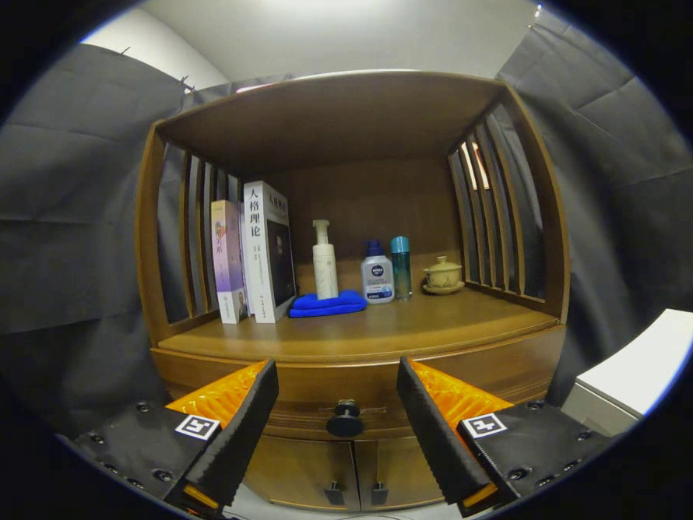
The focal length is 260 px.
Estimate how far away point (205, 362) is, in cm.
25.1
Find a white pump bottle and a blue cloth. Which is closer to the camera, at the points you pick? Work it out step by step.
White pump bottle: at (323, 253), depth ≈ 48.2 cm
Blue cloth: at (309, 305), depth ≈ 42.0 cm
Compare the depths: 42.0 < 48.2
Closer to the camera: blue cloth
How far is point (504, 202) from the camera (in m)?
0.360
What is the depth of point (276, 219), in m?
0.455
